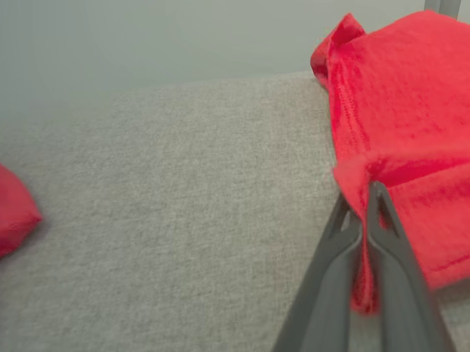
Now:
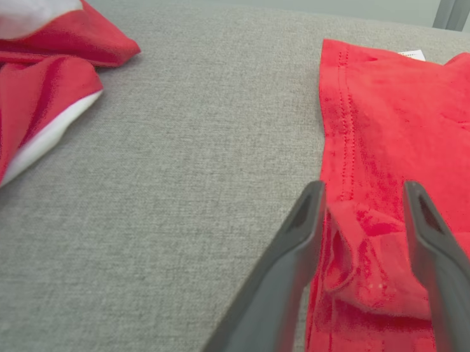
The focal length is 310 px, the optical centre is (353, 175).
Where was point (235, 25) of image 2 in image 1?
[184, 126]
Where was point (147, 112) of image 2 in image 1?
[46, 342]
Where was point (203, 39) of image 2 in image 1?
[138, 164]
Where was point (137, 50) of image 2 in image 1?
[37, 219]
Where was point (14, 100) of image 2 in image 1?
out of view
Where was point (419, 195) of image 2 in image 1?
moved
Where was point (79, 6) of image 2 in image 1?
out of view
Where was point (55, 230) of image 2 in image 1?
out of view
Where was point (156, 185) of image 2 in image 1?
out of view
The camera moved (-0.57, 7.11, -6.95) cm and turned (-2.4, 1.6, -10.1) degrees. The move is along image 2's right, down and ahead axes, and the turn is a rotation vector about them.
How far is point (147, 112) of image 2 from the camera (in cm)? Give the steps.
Same point in image 1: (46, 342)
Lens distortion: too large to triangulate
Depth ≈ 17.3 cm
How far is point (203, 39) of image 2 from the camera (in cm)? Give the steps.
Same point in image 1: (138, 164)
Lens distortion: small
Corrected for the turn = (138, 164) rotated by (2.4, -1.6, 10.1) degrees = (130, 111)
Parallax in x = 130 - 203 = -73 px
Pixels from centre = 130 - 353 = -223 px
Depth = (focal length × move right - pixels from centre × move ahead) / parallax = (310 × (-0.57) - (-223) × (-6.95)) / (-73) = (-176.7 - 1549.85) / (-73) = -1726.55 / (-73) = 23.7 cm
